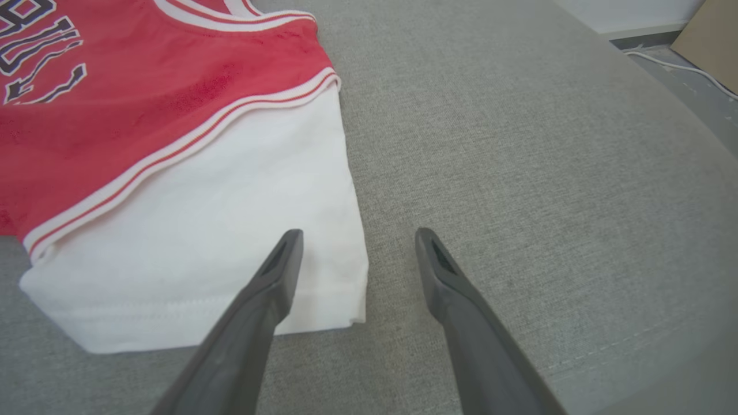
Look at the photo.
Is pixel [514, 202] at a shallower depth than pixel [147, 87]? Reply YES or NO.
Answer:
YES.
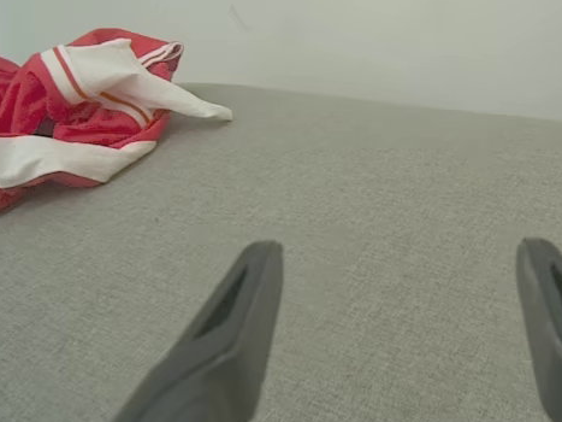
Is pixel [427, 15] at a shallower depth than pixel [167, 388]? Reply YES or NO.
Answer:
NO.
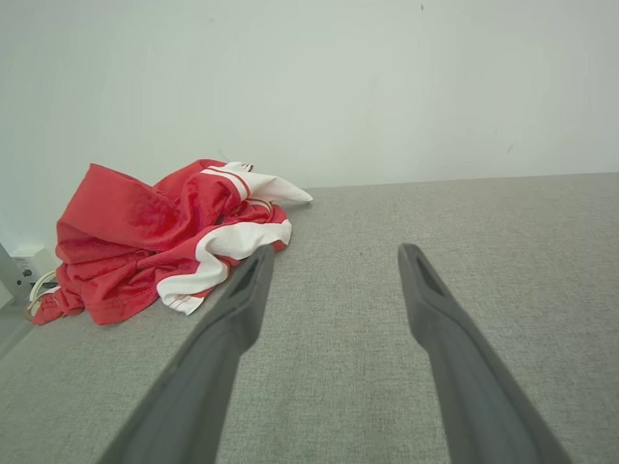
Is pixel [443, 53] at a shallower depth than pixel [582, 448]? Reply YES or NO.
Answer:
NO.
